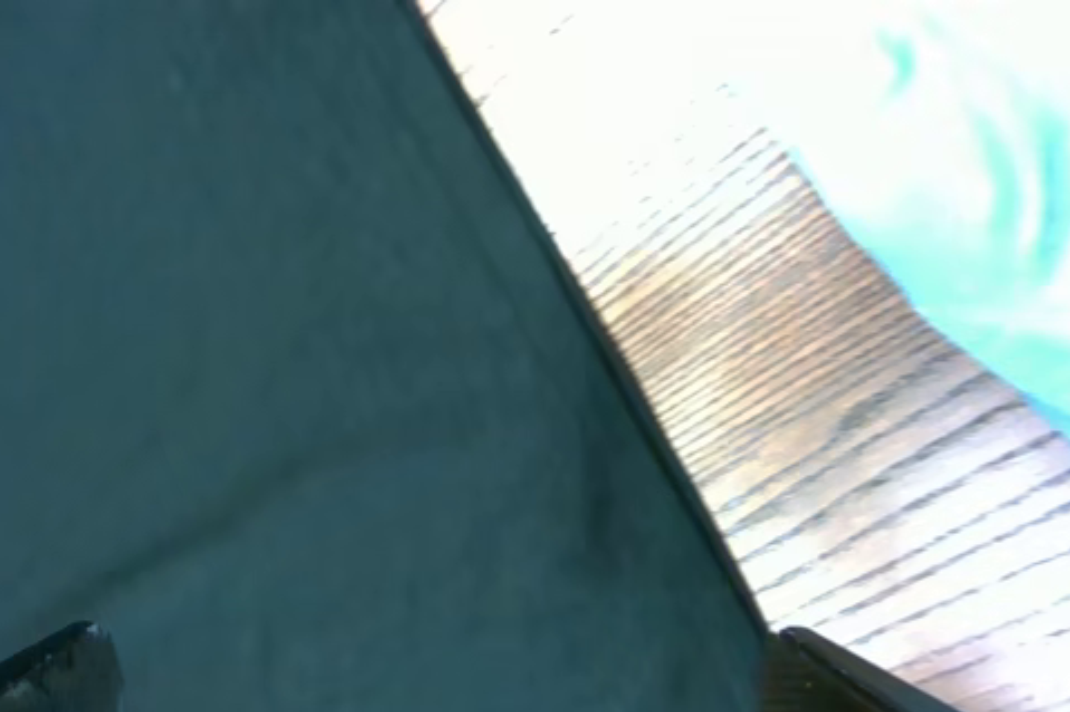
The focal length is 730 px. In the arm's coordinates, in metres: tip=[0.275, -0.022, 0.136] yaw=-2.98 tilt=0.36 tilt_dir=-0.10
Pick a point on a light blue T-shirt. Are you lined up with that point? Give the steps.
Light blue T-shirt: at (1001, 204)
Spot straight below the gripper: (601, 366)
Offset right in the image ≈ 0.086 m
Offset up in the image ≈ 0.053 m
Image right, in the arm's axes = (cos(yaw), sin(yaw)) = (cos(-2.98), sin(-2.98)) = (-0.987, -0.161)
Image up, in the arm's axes = (-sin(yaw), cos(yaw)) = (0.161, -0.987)
Move = offset right × image right + offset up × image up = 0.086 × (-0.987, -0.161) + 0.053 × (0.161, -0.987) = (-0.076, -0.066) m
Goal = tip + move = (0.275, -0.022) + (-0.076, -0.066) = (0.199, -0.088) m
Length of the move = √((-0.076)² + (-0.066)²) = 0.101 m
Lined up (within 0.02 m)? 0.101 ≥ 0.02, so no
